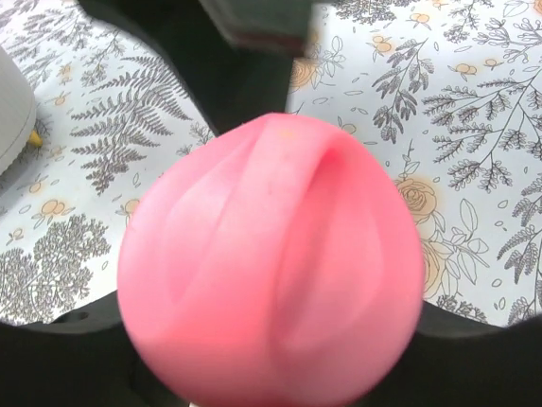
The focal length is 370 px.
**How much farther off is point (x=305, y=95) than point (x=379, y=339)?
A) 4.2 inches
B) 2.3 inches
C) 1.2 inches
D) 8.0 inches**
D

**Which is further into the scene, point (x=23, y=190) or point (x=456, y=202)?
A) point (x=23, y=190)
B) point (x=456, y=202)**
A

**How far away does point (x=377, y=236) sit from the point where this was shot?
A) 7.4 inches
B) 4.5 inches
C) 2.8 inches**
C

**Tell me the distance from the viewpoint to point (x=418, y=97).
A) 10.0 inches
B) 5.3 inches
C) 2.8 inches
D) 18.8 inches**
A

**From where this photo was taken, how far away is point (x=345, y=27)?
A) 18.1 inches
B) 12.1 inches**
B

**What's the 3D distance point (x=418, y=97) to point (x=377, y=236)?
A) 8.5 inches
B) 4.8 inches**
A

